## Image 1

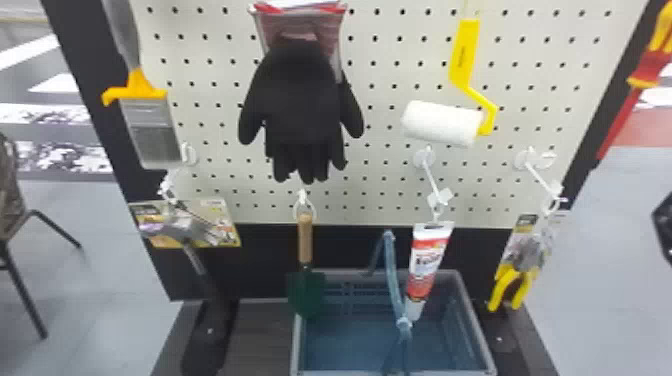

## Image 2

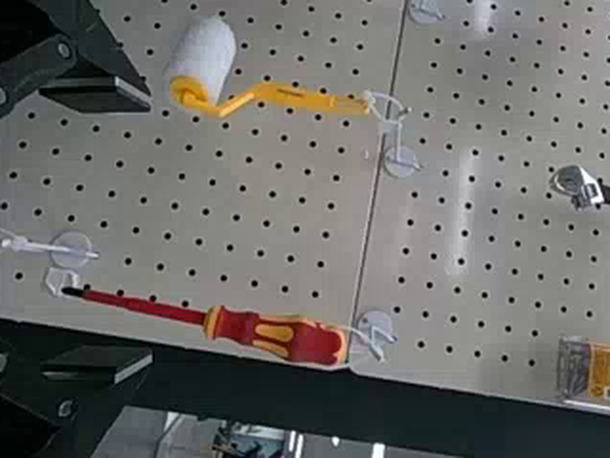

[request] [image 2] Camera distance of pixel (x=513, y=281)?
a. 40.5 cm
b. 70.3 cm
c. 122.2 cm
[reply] a.
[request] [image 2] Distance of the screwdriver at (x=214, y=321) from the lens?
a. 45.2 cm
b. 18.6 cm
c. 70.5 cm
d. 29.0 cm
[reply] d.
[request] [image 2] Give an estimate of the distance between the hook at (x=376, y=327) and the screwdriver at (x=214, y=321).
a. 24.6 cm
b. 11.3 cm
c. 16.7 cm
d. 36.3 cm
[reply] c.
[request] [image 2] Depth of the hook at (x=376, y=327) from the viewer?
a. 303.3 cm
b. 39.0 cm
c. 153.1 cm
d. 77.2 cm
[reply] b.
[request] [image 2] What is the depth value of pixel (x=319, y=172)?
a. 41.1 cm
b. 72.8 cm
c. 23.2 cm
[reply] a.
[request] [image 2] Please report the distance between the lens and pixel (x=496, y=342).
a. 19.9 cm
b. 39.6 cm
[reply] b.
